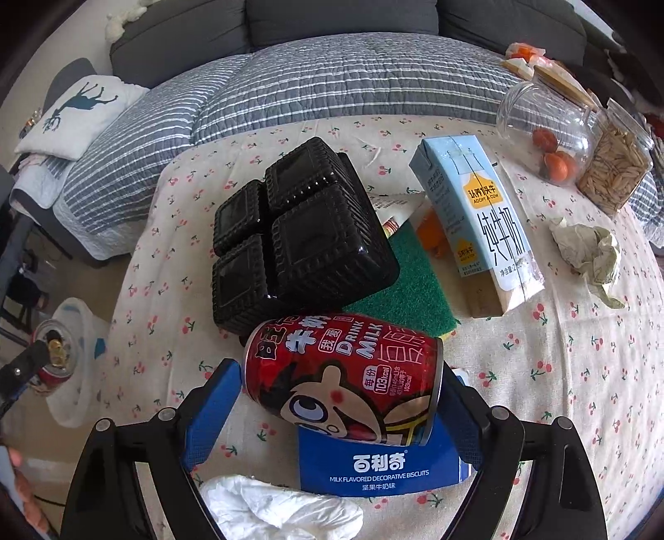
1. Give me the depth of the spot at pixel (x=323, y=185).
A) 13.3 centimetres
B) 7.6 centimetres
C) 23.4 centimetres
D) 4.3 centimetres
A)
2. Find the distance between the light-blue milk carton at (x=478, y=221) and the camera.
A) 3.6 centimetres
B) 6.7 centimetres
C) 12.6 centimetres
D) 1.9 centimetres
C)
3. What is the Euclidean distance between the light-blue milk carton at (x=478, y=221) and the white tissue at (x=274, y=506)?
A) 18.5 centimetres
B) 28.2 centimetres
C) 65.1 centimetres
D) 42.8 centimetres
A)
4. Is it the spot at pixel (x=200, y=190) or the blue biscuit box at (x=382, y=470) that's closer to the camera?
A) the blue biscuit box at (x=382, y=470)
B) the spot at pixel (x=200, y=190)
A)
5. Based on this photo, what's the distance between the spot at pixel (x=323, y=185) and the black plastic tray at (x=299, y=231)?
A) 3.2 centimetres
B) 1.5 centimetres
C) 0.7 centimetres
A)
6. Distance of the spot at pixel (x=431, y=455) relative to the blue biscuit box at (x=382, y=470)?
A) 5.5 centimetres
B) 11.1 centimetres
C) 2.7 centimetres
C)
